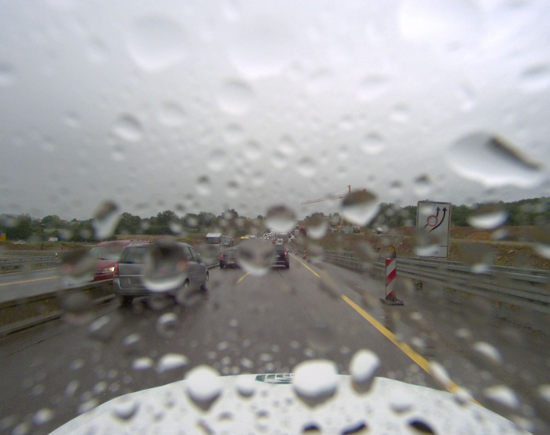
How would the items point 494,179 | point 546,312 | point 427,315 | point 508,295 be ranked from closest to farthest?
point 546,312
point 508,295
point 427,315
point 494,179

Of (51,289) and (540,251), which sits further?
(540,251)

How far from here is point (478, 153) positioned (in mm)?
11862

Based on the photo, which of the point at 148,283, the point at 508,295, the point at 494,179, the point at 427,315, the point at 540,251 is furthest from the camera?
the point at 540,251

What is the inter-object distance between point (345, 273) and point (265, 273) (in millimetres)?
12906

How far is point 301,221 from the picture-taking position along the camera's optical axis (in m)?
41.3

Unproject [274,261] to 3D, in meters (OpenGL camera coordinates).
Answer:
(-0.07, -2.79, -21.76)

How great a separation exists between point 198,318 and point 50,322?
2.98 metres

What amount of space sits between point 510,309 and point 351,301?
12.3 feet

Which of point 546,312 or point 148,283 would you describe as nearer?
point 546,312

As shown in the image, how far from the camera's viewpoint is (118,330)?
7551 millimetres

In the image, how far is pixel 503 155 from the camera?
1149 cm

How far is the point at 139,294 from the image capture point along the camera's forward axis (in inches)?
306

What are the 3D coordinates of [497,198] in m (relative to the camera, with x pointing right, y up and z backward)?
(7.51, 0.62, -11.65)

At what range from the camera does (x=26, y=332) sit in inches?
254

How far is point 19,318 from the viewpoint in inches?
242

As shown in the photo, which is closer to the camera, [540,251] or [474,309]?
[474,309]

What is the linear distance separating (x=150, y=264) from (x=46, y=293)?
206 centimetres

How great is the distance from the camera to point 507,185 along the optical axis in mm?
11427

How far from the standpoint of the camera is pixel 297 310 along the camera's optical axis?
7735 mm

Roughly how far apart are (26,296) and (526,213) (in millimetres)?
14016

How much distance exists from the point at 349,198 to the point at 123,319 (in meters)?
6.35

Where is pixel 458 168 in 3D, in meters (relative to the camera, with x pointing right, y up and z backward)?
(6.35, 1.65, -12.05)
